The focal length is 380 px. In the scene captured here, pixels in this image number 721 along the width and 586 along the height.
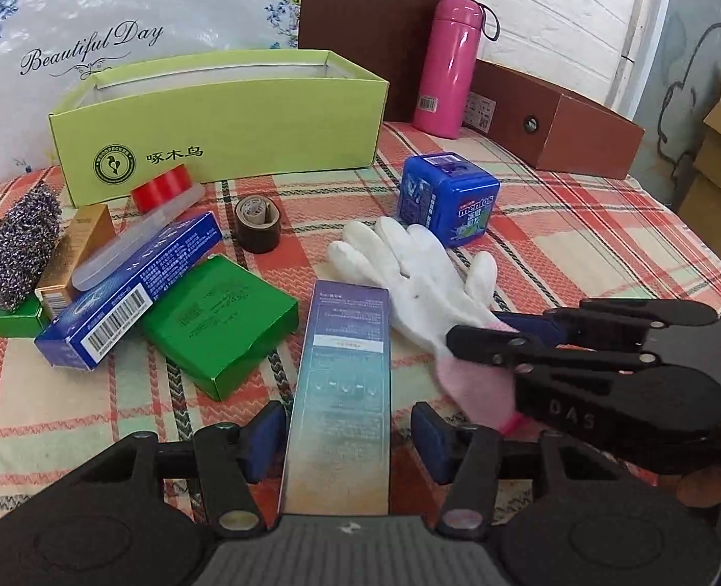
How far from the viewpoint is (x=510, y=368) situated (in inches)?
6.28

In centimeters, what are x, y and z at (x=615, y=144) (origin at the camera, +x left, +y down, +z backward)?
(-40.8, -24.4, -47.3)

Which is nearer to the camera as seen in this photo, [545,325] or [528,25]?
[545,325]

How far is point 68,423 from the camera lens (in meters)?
0.133

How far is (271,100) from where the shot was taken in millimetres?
267

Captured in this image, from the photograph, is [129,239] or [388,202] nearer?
[129,239]

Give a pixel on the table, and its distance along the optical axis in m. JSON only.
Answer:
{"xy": [584, 217], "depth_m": 0.388}

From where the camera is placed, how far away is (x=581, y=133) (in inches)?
16.69

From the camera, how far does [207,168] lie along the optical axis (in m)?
0.288

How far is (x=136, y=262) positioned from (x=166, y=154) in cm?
14.3

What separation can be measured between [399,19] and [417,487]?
20.01 inches

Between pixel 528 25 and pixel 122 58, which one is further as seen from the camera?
pixel 528 25

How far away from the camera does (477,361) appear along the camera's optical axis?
0.178 m

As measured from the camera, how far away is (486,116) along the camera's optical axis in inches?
19.36

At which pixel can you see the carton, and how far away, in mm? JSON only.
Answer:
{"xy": [342, 380], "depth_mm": 147}

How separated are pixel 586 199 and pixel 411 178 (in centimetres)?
30.7

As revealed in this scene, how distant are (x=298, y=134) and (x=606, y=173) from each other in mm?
516

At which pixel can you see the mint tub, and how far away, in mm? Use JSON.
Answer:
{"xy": [449, 197], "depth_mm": 252}

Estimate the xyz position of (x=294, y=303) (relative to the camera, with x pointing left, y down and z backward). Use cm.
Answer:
(3.3, 0.5, -18.5)

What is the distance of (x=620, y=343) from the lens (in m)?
0.161
